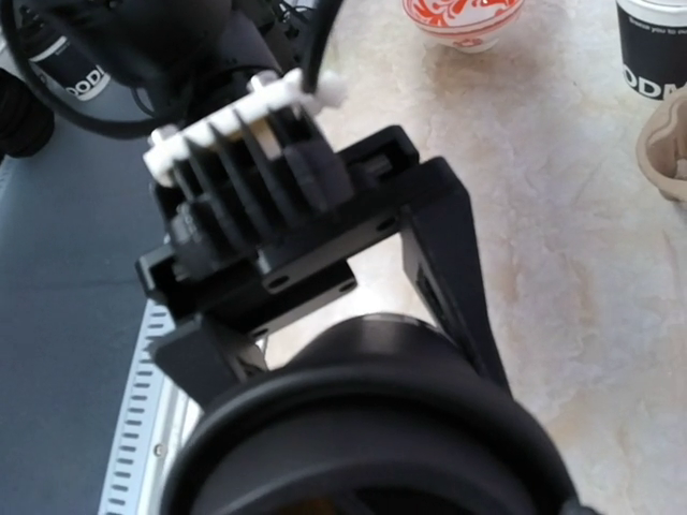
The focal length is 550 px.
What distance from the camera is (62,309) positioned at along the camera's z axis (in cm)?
52.8

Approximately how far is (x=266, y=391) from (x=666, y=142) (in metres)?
0.359

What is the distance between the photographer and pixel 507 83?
18.23 inches

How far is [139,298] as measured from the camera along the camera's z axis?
495 millimetres

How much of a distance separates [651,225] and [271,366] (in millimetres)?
297

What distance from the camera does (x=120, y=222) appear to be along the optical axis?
55.8 cm

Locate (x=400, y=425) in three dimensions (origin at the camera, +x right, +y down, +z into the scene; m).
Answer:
(0.010, 0.028, 0.089)

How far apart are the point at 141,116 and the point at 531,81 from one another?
0.456 meters

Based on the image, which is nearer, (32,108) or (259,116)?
(259,116)

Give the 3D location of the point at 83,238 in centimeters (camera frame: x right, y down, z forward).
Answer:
(-28.1, -2.1, 57.0)

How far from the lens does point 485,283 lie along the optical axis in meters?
0.382

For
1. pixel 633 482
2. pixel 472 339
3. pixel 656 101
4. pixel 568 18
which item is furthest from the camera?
pixel 568 18

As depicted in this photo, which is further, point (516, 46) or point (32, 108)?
point (32, 108)

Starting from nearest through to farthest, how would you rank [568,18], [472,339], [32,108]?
1. [472,339]
2. [568,18]
3. [32,108]

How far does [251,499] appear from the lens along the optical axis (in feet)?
0.267

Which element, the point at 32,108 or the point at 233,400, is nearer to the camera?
the point at 233,400

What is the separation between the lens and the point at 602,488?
0.290 metres

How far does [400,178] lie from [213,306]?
0.075 metres

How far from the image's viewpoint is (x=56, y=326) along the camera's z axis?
0.519 metres

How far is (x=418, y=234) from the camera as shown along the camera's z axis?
16.7 centimetres

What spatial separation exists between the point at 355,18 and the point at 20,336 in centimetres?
50.7

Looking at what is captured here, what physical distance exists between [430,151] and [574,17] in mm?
203

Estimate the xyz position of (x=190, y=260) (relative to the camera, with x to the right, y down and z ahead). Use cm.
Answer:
(-2.7, 0.0, 9.8)
